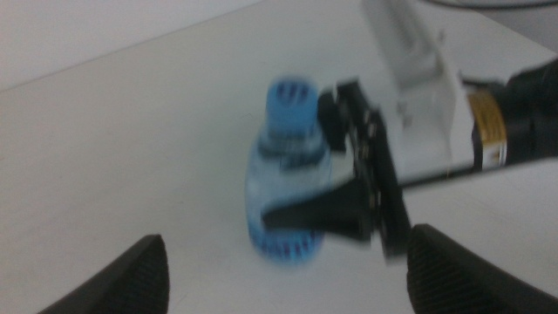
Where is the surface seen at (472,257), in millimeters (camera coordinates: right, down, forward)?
(45, 24, 93)

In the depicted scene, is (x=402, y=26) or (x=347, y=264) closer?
(x=402, y=26)

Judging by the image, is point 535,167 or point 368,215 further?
point 535,167

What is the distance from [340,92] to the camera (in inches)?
11.93

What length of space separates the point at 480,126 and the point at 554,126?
0.156ft

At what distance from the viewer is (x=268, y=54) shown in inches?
23.04

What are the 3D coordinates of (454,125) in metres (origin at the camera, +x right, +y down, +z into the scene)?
(0.109, -0.020, 0.246)

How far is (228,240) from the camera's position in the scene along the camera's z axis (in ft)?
1.243

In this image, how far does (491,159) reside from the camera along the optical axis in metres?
0.256

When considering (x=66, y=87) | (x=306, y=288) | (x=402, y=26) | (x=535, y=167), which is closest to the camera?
(x=402, y=26)

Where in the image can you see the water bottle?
[288,187]

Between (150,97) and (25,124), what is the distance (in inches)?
5.85

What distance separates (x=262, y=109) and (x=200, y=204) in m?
0.160

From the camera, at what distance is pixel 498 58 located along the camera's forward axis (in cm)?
57.9

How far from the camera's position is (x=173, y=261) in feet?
1.196

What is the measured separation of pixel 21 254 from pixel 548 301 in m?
0.416

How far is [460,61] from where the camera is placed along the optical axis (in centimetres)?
57.4

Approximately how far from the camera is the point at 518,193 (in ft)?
1.386
